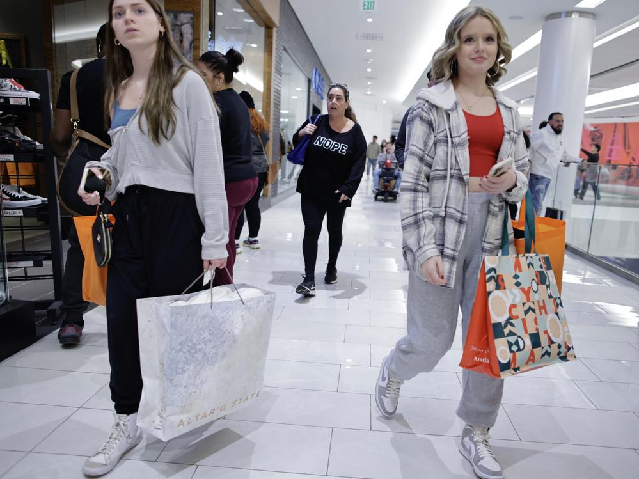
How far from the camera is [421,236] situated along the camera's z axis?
1.70 meters

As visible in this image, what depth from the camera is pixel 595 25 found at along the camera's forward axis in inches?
346

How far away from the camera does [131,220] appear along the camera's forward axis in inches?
65.1

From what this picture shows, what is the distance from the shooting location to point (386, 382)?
84.1 inches

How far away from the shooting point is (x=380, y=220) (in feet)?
28.5

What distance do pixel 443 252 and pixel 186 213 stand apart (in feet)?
2.82

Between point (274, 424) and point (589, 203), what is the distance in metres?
5.71

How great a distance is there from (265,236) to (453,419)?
14.8 feet

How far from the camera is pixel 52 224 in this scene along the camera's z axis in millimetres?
3032

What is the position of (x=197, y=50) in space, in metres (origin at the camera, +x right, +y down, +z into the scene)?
(-1.31, -2.03, 5.46)

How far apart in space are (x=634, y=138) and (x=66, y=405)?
1137 inches

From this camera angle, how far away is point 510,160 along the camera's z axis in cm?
152

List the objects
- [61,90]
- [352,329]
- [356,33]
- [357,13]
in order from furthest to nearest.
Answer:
1. [356,33]
2. [357,13]
3. [352,329]
4. [61,90]

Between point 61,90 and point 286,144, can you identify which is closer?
point 61,90

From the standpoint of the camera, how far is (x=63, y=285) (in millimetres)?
2804

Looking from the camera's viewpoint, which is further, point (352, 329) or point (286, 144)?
point (286, 144)

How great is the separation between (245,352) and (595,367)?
2.20 metres

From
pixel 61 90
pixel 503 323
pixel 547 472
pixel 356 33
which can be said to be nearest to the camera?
pixel 503 323

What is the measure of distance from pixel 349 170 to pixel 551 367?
1.97 meters

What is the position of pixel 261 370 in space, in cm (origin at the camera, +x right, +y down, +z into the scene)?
(-20, 44, 172)

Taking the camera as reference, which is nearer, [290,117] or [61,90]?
[61,90]

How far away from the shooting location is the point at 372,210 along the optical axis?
10.2 m

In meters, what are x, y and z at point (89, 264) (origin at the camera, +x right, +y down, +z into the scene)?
(-0.81, 0.09, 1.81)
